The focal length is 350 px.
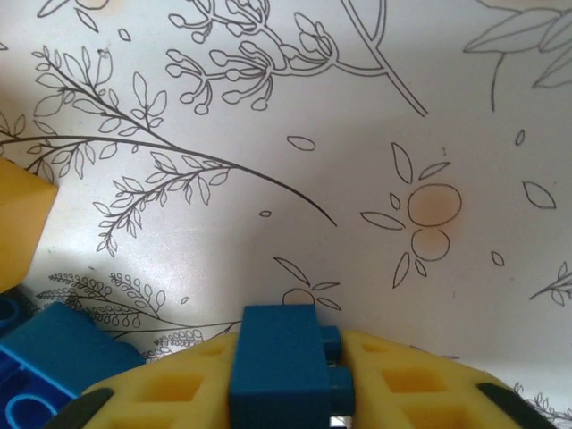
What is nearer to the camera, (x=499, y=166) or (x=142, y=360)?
(x=499, y=166)

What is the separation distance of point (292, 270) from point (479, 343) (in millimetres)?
54

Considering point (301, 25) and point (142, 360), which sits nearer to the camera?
point (301, 25)

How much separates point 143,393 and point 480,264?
0.267 feet

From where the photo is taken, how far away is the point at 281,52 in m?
0.078

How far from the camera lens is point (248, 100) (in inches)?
3.22

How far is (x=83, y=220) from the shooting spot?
93mm

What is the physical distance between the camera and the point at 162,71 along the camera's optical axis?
8.2 centimetres

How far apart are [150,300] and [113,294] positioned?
0.036 ft

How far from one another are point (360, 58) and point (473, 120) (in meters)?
0.029

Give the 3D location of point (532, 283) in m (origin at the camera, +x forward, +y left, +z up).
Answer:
(0.088, -0.062, -0.018)

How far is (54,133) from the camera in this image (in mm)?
87

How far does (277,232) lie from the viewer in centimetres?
8.9

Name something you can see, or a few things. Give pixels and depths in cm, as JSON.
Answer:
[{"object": "deep blue brick", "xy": [279, 374], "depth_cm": 7.0}]

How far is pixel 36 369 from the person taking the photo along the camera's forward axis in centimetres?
7.8

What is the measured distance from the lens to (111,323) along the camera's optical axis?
0.101 meters

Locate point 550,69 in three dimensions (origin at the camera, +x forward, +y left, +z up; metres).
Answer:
(0.075, -0.057, 0.032)
